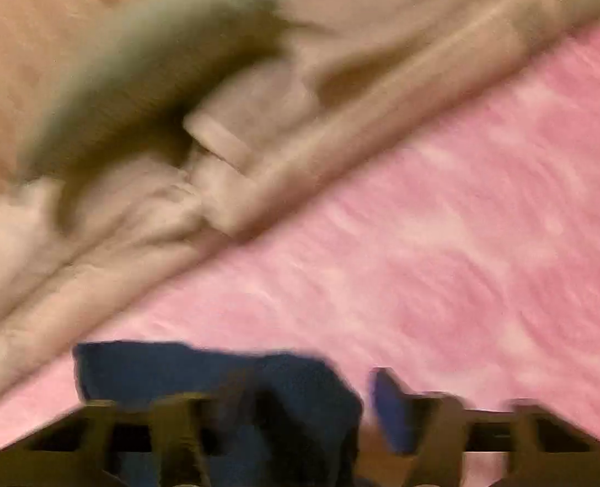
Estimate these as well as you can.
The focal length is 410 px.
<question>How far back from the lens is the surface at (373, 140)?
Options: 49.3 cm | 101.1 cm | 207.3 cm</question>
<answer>49.3 cm</answer>
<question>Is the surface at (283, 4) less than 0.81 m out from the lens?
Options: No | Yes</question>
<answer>Yes</answer>
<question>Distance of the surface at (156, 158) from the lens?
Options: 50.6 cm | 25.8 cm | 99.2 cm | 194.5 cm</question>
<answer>50.6 cm</answer>
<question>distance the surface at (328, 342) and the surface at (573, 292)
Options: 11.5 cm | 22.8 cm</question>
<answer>22.8 cm</answer>
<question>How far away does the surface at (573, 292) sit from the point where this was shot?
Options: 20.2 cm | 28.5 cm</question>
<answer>28.5 cm</answer>
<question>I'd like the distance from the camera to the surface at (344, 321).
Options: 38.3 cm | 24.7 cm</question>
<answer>38.3 cm</answer>
